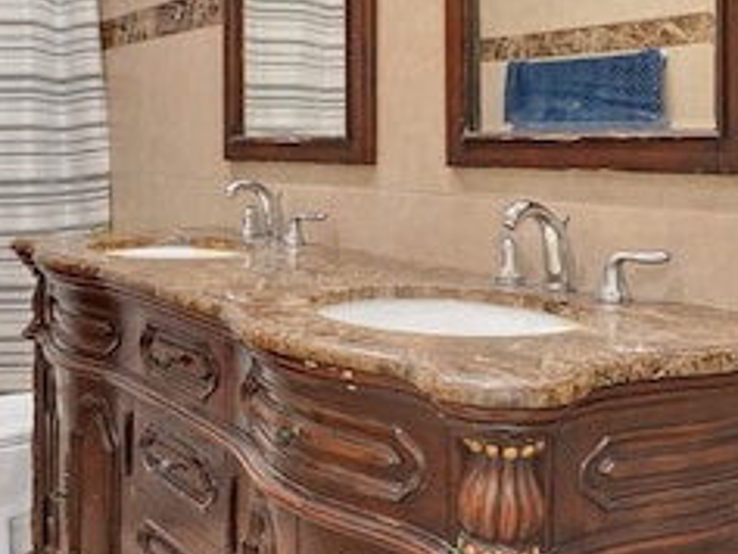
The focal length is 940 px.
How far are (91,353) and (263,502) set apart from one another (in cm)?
66

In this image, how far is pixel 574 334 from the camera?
114cm

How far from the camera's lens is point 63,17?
119 inches

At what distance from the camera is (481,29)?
1579mm

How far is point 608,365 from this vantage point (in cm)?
94

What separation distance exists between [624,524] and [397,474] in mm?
245

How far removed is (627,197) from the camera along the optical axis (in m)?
1.38

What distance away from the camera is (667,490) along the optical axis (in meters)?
1.05

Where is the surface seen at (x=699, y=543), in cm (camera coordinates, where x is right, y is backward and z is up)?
(37, -109, -29)

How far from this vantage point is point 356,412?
1.08m

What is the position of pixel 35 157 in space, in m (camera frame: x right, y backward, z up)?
(-1.07, -3.03, 0.40)

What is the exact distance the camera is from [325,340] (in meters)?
1.05

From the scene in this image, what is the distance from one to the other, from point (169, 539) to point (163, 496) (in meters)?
0.07

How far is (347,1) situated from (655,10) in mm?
744

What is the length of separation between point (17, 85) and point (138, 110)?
0.43 meters

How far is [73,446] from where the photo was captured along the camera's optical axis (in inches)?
76.0

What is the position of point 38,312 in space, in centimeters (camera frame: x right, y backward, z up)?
(-72, -208, -7)
